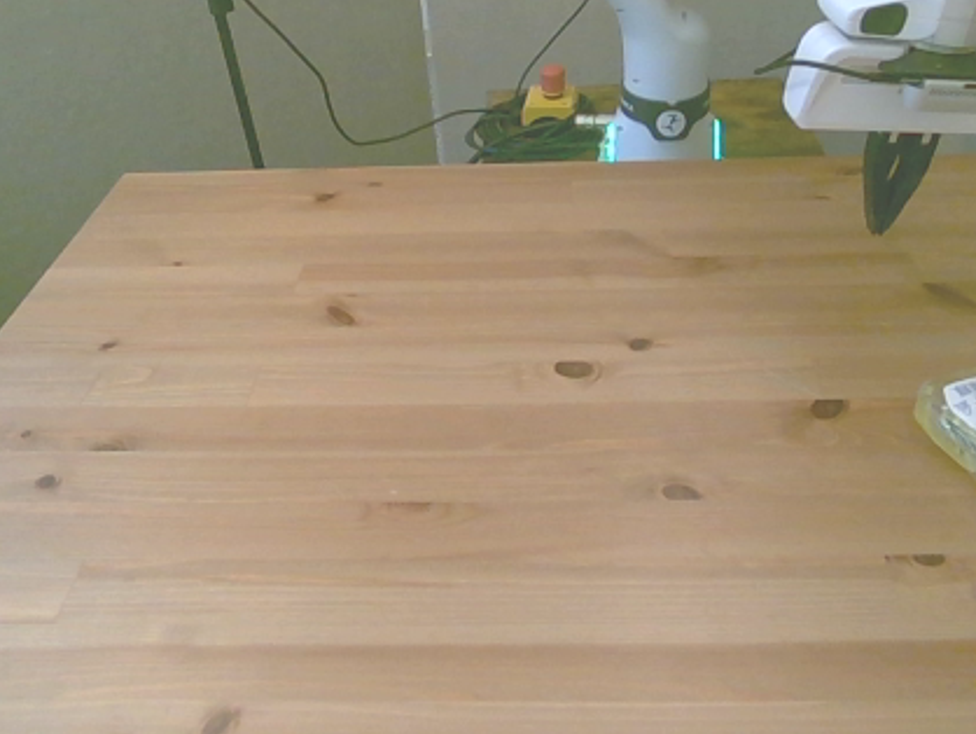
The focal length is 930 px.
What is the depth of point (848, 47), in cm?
66.3
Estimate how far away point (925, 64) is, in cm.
68.5
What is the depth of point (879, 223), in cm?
76.1
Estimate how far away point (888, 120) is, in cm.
70.4
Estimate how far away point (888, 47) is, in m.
0.663
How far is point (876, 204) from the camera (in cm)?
75.1
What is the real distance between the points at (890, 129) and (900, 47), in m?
0.076
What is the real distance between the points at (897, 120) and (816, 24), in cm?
9.7
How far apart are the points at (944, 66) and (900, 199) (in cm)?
11.6
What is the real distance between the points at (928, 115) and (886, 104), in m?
0.036
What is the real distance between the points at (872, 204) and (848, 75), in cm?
12.5
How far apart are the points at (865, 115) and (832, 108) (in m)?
0.027
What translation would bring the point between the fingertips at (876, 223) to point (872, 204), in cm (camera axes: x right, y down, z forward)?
-1.0, -1.5, -1.8
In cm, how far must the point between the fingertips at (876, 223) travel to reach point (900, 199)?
3.2
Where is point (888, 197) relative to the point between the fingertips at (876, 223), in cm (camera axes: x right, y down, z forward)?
0.0, -2.0, -2.6
